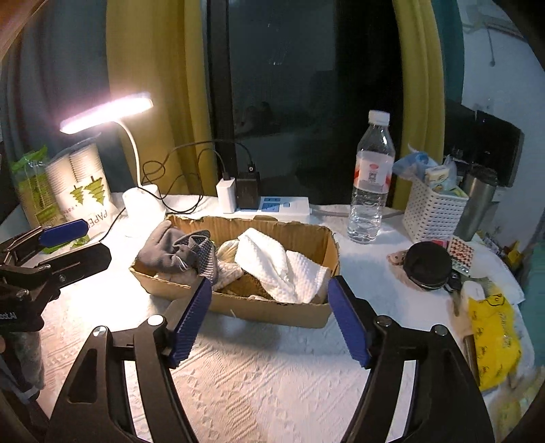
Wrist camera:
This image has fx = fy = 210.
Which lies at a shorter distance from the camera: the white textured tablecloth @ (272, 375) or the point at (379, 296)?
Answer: the white textured tablecloth @ (272, 375)
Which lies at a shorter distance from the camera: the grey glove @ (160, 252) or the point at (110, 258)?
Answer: the point at (110, 258)
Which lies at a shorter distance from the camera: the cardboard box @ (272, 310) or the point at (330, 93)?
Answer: the cardboard box @ (272, 310)
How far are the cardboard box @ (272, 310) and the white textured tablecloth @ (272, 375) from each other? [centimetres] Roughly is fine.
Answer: roughly 8 centimetres
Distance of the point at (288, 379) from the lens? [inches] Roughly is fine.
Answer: roughly 7 inches
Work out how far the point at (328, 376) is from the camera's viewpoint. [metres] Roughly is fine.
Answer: roughly 0.18 metres
